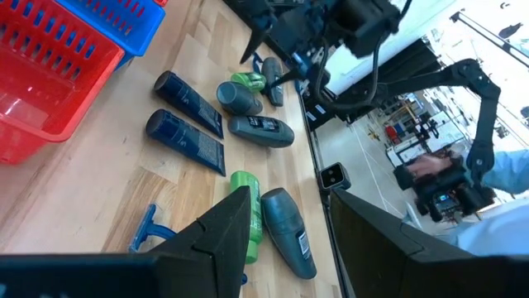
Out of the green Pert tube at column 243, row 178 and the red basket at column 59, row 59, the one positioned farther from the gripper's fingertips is the red basket.
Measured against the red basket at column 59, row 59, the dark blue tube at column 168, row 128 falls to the right in the image.
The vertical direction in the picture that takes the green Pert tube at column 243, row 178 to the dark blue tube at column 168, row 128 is up.
